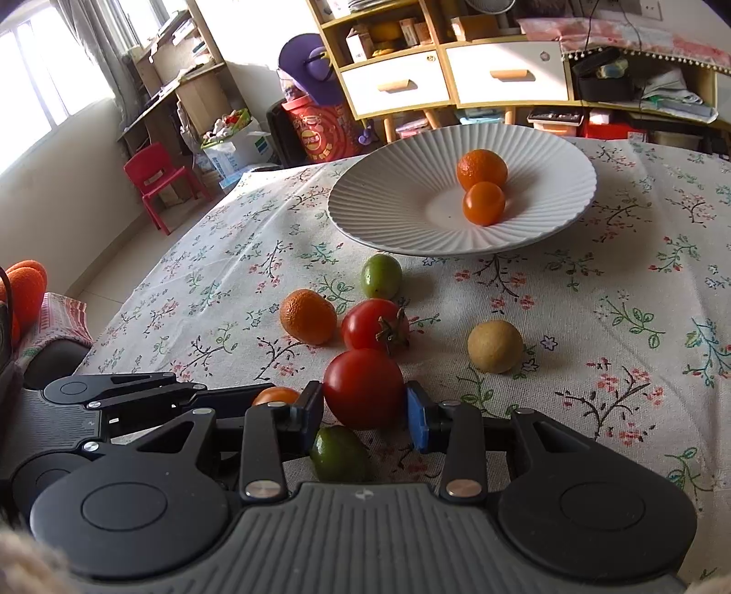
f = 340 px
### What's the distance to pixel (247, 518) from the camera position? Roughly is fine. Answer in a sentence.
The z-distance from the camera to pixel (247, 518) is 44 mm.

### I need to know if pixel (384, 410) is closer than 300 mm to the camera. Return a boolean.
true

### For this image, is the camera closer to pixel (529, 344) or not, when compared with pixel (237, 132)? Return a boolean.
true

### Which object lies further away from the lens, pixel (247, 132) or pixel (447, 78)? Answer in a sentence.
Of the pair pixel (247, 132) and pixel (447, 78), the one farther out is pixel (247, 132).

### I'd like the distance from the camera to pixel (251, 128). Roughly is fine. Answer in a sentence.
The depth of pixel (251, 128) is 1377 mm.

